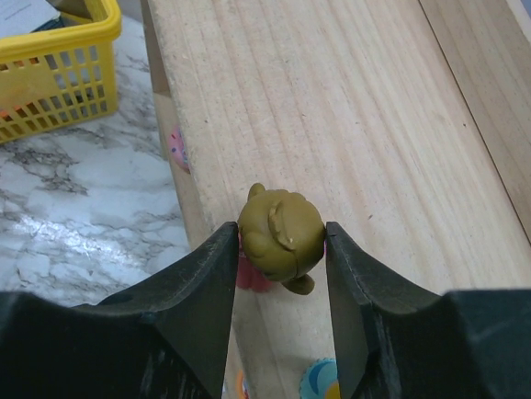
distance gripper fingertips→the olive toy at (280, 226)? approx. 20 mm
